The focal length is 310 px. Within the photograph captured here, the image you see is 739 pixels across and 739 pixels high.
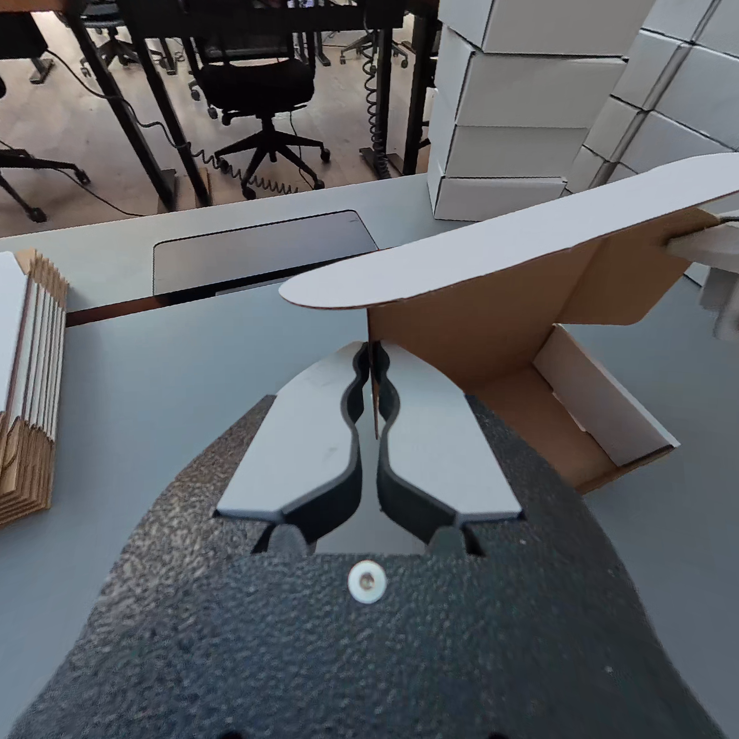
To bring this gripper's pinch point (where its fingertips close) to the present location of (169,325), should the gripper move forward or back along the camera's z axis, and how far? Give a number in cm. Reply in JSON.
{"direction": "forward", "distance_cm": 16.2}

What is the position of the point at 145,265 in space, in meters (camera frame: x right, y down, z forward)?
(-0.254, -0.118, 0.351)

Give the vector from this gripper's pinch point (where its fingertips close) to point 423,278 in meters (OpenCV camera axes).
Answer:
(0.018, -0.019, -0.041)

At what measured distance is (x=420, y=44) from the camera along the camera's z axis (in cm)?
144.2

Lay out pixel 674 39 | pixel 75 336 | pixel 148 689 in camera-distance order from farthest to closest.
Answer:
pixel 674 39, pixel 75 336, pixel 148 689

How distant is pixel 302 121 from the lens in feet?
7.592

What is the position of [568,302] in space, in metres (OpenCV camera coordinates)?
(0.141, -0.047, 0.219)

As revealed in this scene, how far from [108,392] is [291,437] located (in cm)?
27.2

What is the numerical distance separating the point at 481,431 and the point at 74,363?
0.353 metres

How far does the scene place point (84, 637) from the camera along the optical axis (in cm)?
4.7

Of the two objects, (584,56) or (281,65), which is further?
(281,65)

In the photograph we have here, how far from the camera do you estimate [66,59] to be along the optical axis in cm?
285.2

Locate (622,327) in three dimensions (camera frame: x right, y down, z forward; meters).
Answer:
(0.262, -0.044, 0.321)

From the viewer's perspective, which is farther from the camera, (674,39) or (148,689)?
(674,39)

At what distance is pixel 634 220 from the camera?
0.108 metres

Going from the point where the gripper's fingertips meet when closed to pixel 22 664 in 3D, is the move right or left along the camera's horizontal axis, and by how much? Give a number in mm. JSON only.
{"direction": "left", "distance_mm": 190}

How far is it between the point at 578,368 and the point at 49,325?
1.461ft

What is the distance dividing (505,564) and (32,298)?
392 mm

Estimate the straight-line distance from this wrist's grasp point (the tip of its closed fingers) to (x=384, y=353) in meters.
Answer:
0.030

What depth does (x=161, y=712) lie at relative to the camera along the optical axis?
0.122 feet

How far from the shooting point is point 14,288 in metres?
0.262

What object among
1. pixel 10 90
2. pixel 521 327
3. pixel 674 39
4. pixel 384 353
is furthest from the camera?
pixel 10 90

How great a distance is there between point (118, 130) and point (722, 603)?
10.811 feet

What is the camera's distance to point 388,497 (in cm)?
7.2

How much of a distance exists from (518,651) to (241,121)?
10.244 feet

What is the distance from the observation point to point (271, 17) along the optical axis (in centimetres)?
110.3

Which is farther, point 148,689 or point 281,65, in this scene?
point 281,65
